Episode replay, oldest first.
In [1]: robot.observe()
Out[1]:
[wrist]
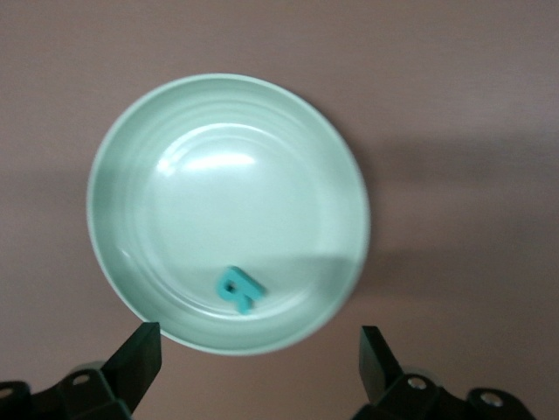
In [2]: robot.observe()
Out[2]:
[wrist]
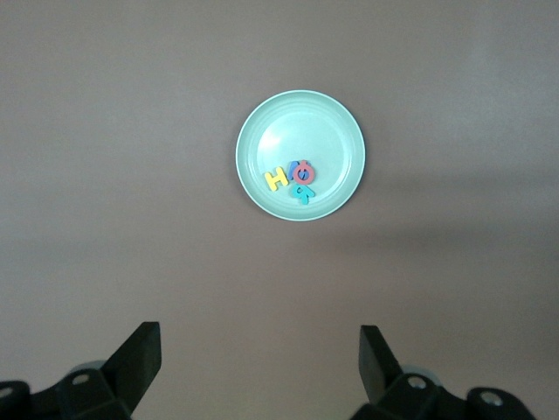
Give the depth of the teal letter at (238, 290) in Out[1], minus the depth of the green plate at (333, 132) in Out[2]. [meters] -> -0.271
